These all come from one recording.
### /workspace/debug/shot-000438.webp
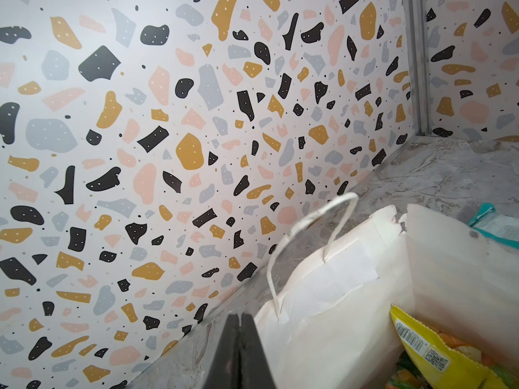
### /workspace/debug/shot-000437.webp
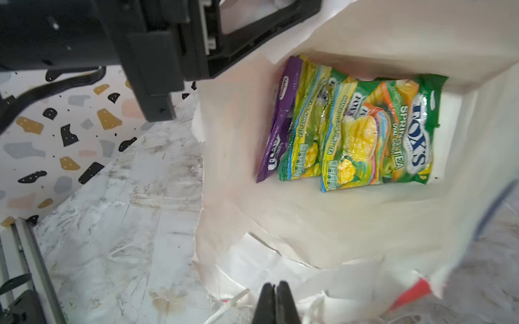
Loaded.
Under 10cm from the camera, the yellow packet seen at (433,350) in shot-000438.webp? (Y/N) N
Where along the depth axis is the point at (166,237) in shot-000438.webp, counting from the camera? approx. 43.5cm
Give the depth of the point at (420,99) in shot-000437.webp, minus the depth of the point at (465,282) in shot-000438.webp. 6.4cm
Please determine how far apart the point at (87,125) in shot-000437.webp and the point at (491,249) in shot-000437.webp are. approx. 73.8cm
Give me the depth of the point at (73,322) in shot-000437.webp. approx. 34.7cm
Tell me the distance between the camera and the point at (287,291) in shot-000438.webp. approx. 18.3cm
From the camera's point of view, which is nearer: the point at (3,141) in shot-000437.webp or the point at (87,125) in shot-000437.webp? the point at (3,141) in shot-000437.webp
